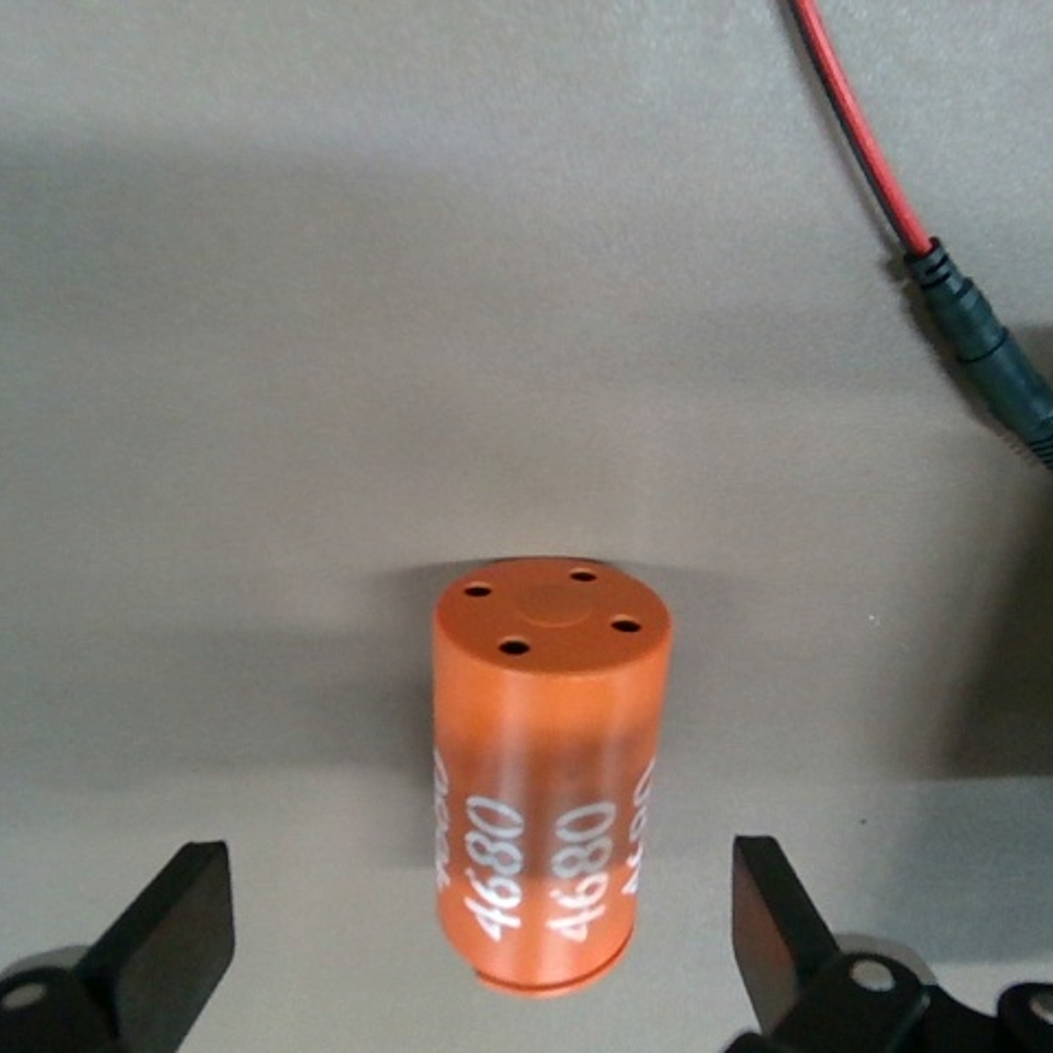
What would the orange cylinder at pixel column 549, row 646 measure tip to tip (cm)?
about 9.0cm

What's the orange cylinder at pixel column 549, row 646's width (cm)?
about 4.2cm

